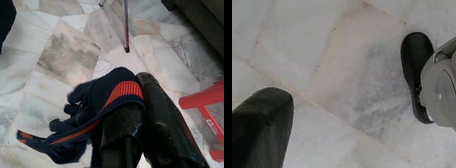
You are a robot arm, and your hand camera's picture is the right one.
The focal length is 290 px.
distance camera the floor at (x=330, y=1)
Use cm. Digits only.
62.7

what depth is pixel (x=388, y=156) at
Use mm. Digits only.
650

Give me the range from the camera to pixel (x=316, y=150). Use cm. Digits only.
67.5

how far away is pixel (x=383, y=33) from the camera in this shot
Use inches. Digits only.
24.4

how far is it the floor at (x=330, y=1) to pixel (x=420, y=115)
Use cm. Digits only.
30.5

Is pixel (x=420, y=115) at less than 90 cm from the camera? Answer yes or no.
yes

